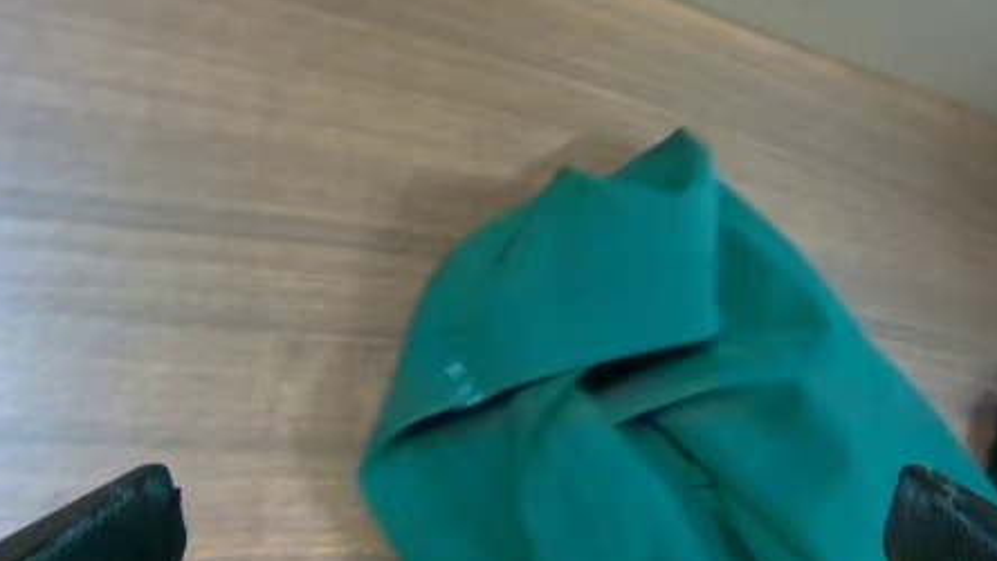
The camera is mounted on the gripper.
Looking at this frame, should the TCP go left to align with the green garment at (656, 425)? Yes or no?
no
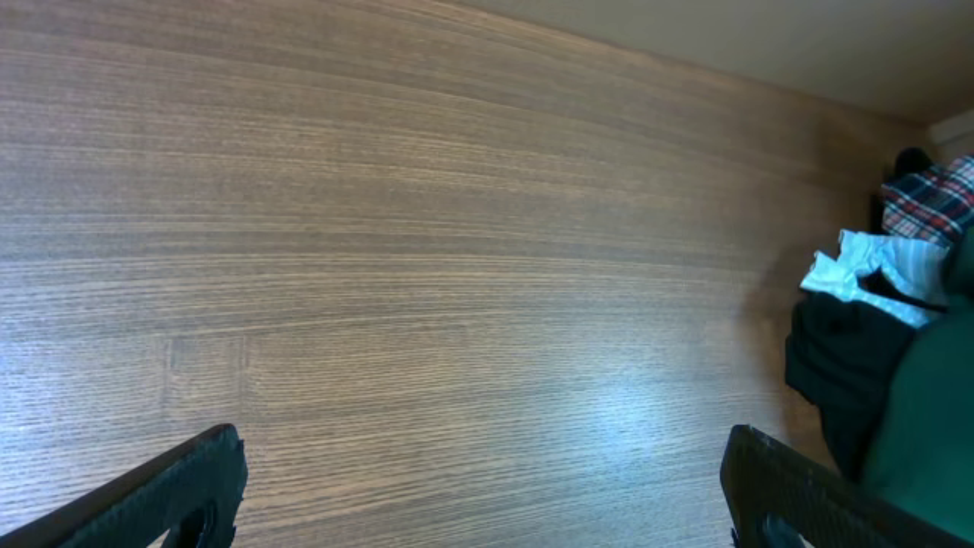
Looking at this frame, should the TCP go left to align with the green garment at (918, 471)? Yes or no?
no
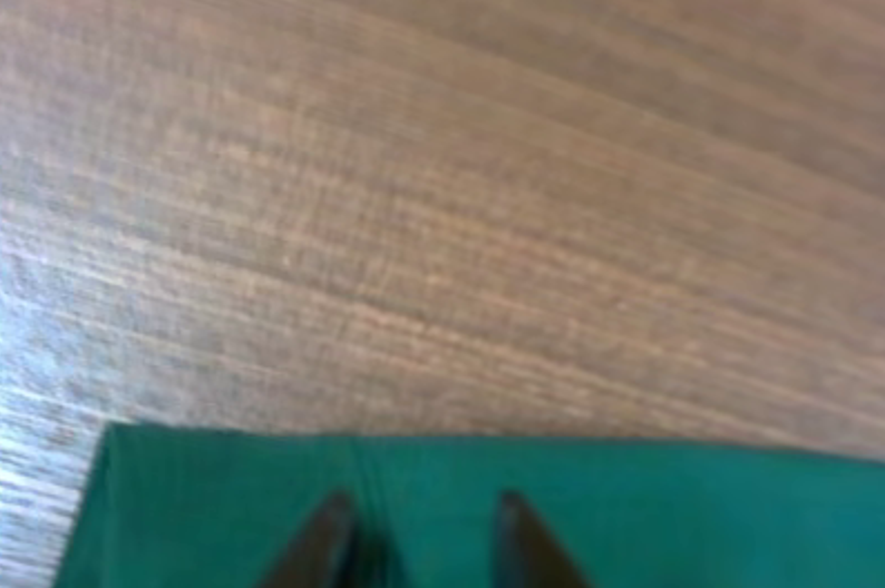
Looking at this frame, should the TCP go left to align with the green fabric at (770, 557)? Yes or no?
no
